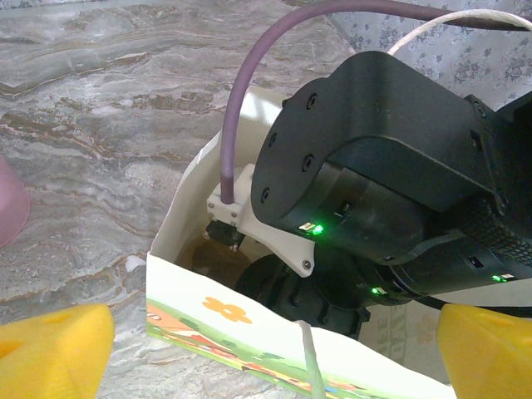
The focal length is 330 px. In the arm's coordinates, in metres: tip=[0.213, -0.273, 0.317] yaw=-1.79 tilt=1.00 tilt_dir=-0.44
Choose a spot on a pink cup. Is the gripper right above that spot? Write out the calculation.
Pink cup: pixel (13, 195)
Spot straight below the gripper: (183, 367)
Error right in the picture ≈ -0.190 m
Error up in the picture ≈ 0.146 m
Picture right, in the arm's axes = (cos(yaw), sin(yaw)) = (cos(-1.79), sin(-1.79)) = (-0.217, -0.976)
Picture up, in the arm's axes = (-sin(yaw), cos(yaw)) = (0.976, -0.217)
Move = error right · picture right + error up · picture up = -0.190 · (-0.217, -0.976) + 0.146 · (0.976, -0.217) = (0.184, 0.154) m
Goal = tip + move = (0.213, -0.273) + (0.184, 0.154) = (0.397, -0.119) m
Distance to move = √(0.184² + 0.154²) = 0.240 m
Lined up (within 0.02 m)? 0.240 ≥ 0.02, so no
